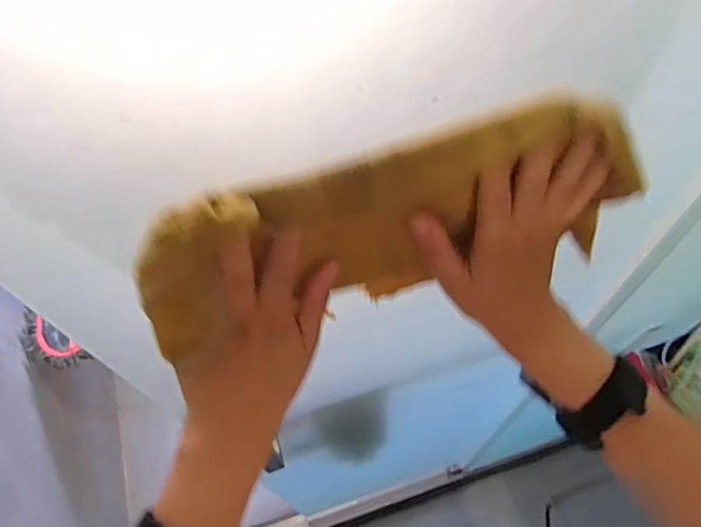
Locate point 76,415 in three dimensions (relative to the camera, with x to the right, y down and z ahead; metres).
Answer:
(-0.648, 0.360, 1.233)

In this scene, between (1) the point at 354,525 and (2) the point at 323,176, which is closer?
(2) the point at 323,176

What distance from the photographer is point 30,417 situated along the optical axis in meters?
1.10

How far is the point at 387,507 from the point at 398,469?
121 millimetres

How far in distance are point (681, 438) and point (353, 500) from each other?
127.0 centimetres

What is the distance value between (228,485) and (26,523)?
0.95m

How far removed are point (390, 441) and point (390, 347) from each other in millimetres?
274

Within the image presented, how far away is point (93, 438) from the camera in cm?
125.8

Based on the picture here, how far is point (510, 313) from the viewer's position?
34.0 cm

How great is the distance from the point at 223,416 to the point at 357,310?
1.34 m

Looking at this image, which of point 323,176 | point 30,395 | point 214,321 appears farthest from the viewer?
point 30,395

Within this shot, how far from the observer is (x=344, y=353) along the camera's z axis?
5.409 ft

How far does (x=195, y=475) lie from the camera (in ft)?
0.98

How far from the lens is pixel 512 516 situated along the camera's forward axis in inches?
57.32

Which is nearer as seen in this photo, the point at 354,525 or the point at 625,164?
the point at 625,164

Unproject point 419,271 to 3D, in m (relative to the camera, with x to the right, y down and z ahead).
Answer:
(0.045, 0.005, 0.341)

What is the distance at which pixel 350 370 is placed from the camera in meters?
1.65

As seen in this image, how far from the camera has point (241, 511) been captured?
1.000ft

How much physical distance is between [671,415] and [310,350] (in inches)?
9.75

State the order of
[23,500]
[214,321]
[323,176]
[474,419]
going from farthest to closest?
[474,419] > [23,500] > [214,321] > [323,176]

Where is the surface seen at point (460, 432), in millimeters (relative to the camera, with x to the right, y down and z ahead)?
(313, 479, 1479)

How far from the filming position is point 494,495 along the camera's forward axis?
4.880 feet

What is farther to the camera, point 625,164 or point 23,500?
point 23,500
